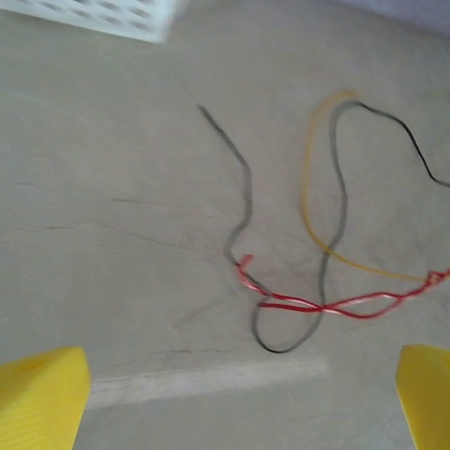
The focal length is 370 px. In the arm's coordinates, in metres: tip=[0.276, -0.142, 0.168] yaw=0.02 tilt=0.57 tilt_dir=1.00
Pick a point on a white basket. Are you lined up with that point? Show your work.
White basket: at (137, 19)
Going straight down, the gripper lands at: (162, 285)
Error right in the image ≈ -0.018 m
Error up in the image ≈ 0.146 m
Image right, in the arm's axes = (cos(yaw), sin(yaw)) = (cos(0.02), sin(0.02)) = (1.000, 0.020)
Image up, in the arm's axes = (-sin(yaw), cos(yaw)) = (-0.020, 1.000)
Move = error right × image right + error up × image up = -0.018 × (1.000, 0.020) + 0.146 × (-0.020, 1.000) = (-0.021, 0.146) m
Goal = tip + move = (0.276, -0.142) + (-0.021, 0.146) = (0.255, 0.004) m
Distance to move = √((-0.021)² + 0.146²) = 0.148 m
Lined up (within 0.02 m)? 0.148 ≥ 0.02, so no
